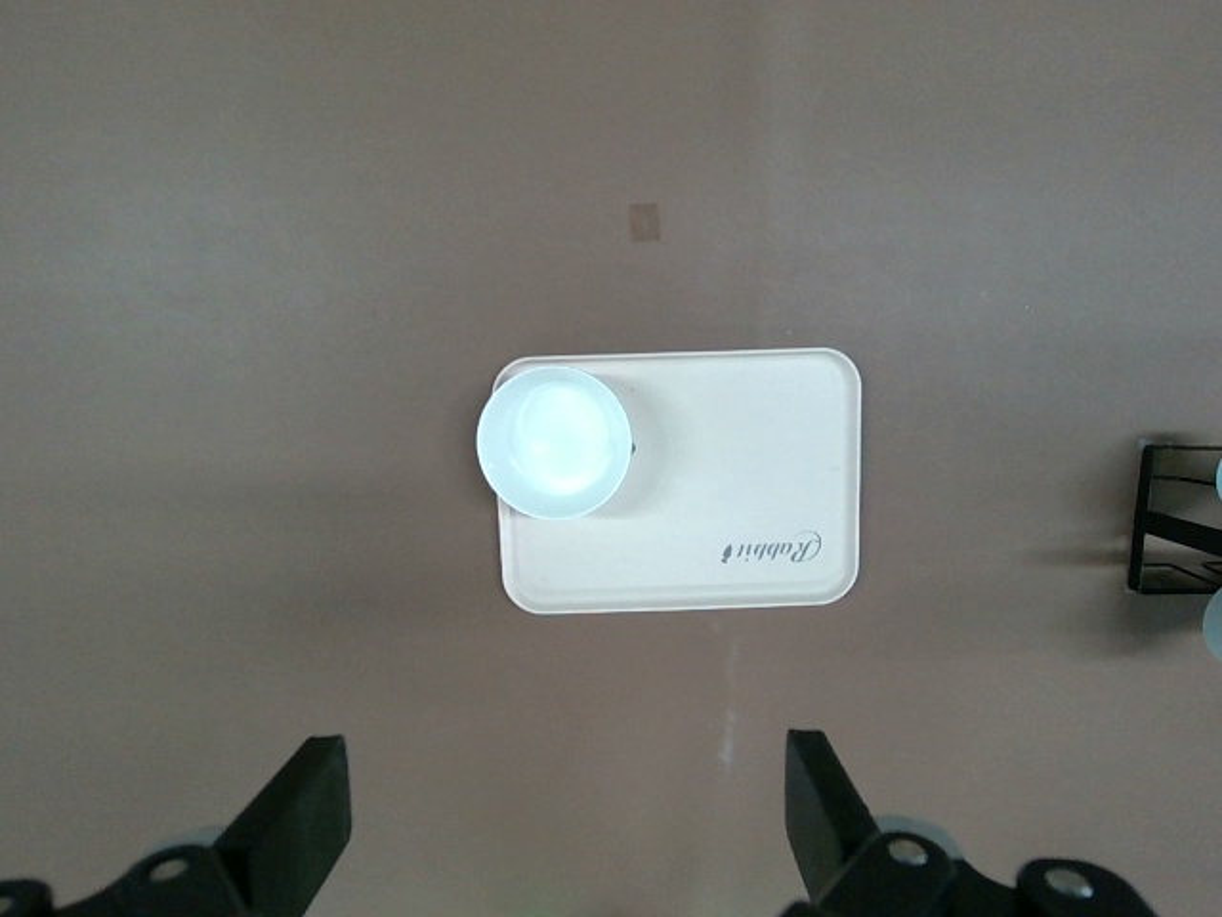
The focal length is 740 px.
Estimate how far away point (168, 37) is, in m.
0.576
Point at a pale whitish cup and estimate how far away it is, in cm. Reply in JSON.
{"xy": [554, 438], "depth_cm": 60.7}
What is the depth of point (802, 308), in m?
0.609
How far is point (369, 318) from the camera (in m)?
0.609
